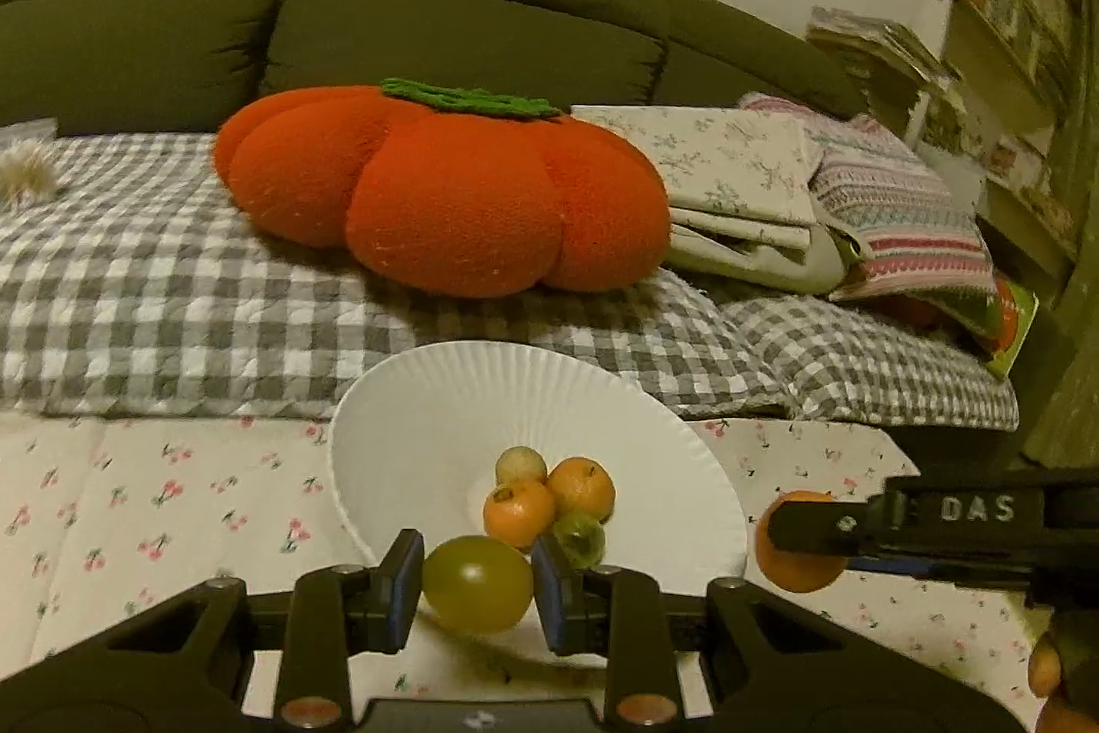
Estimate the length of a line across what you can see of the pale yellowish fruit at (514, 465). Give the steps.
Actual span ≈ 2.5 cm
Opposite edges: (495, 469), (545, 461)
Apparent span = sqrt((545 - 495)^2 + (469 - 461)^2) = 51 px
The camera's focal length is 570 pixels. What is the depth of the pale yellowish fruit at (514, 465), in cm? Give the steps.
Depth = focal length * actual span / apparent span = 570 * 2.5 / 51 = 27.9 cm
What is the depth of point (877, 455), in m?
0.386
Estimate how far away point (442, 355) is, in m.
0.323
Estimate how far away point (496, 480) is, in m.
0.293
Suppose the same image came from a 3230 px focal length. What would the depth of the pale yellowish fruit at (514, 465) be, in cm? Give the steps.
Depth = focal length * actual span / apparent span = 3230 * 2.5 / 51 = 158.3 cm
